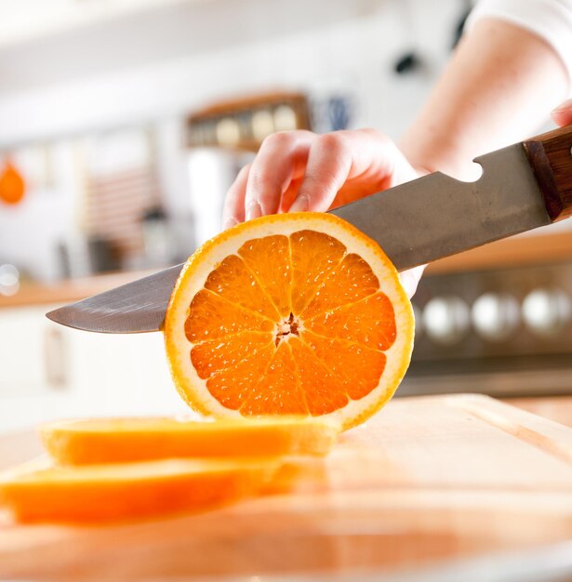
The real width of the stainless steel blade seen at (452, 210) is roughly 27mm.
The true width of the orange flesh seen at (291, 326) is 63mm.
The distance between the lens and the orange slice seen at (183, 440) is 307mm.
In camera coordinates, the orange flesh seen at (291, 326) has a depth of 353mm.
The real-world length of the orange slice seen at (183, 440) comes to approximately 79mm.
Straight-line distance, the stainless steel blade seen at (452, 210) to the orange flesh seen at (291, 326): 70mm.
